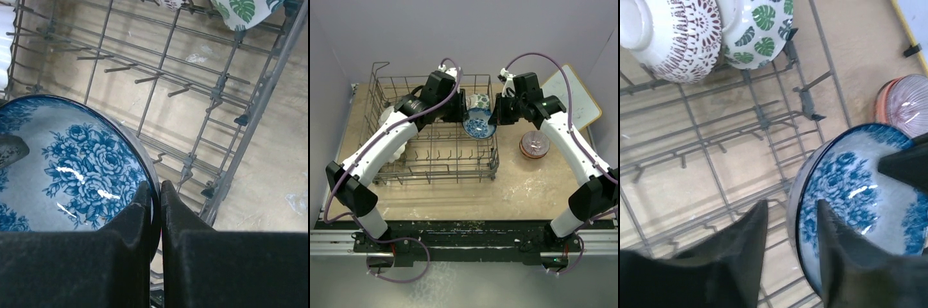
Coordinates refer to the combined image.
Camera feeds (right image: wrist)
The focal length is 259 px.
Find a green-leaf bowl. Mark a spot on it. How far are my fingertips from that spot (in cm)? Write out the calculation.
Where the fingertips would meet: at (792, 204), depth ≈ 14.8 cm
Green-leaf bowl: at (757, 30), depth ≈ 26.2 cm
Ahead = object depth − fingertip depth = 26.2 − 14.8 = 11.4 cm
Right of the fingertips ≈ -4.2 cm
Down from the fingertips ≈ -15.9 cm
Distance = √(ahead² + right² + down²) = √(11.4² + (-4.2)² + (-15.9)²) = 20.0 cm
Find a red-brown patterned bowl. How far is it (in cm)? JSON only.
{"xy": [671, 30], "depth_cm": 22.9}
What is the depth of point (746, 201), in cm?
39.7
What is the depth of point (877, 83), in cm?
48.6
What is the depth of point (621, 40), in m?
0.234
